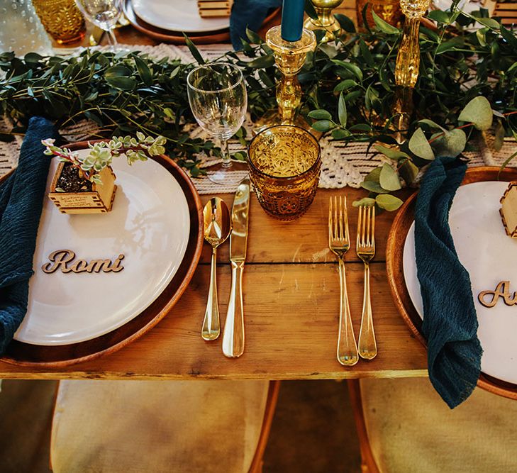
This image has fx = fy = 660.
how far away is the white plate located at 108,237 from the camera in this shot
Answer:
81.7 centimetres.
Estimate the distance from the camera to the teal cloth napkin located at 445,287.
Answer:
73.0 centimetres.
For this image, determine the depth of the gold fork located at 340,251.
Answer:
81.6 centimetres.
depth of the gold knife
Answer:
80.5 centimetres.
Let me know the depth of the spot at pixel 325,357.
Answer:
74.3 centimetres.
